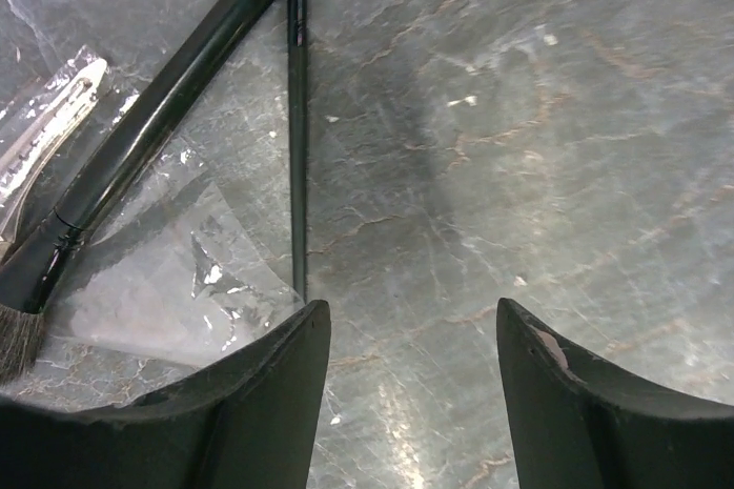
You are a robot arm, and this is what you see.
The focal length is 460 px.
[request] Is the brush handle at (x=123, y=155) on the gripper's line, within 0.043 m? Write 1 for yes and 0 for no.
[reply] 0
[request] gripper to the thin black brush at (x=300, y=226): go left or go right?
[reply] Left
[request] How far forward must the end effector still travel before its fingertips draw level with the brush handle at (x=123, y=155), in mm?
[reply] About 39 mm
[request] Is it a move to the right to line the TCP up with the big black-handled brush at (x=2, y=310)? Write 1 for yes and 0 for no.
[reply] 0
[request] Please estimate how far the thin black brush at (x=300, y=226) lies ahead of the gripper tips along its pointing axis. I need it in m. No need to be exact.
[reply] About 0.03 m
